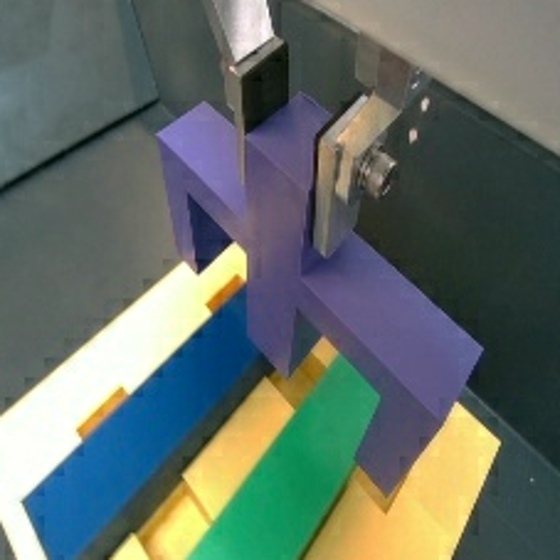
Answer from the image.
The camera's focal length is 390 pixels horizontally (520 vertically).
Of the two, the spot at (57, 245) and the spot at (230, 349), the one nearest the camera is the spot at (230, 349).
Between the spot at (415, 104) and the spot at (178, 432), the lens is nearest to the spot at (178, 432).
The range from the camera to the spot at (13, 102) is 41 cm.
Of the spot at (210, 85) and the spot at (430, 509), the camera is closer to the spot at (430, 509).
The segment joining the spot at (57, 245) and the spot at (210, 85) has a length of 20 cm.
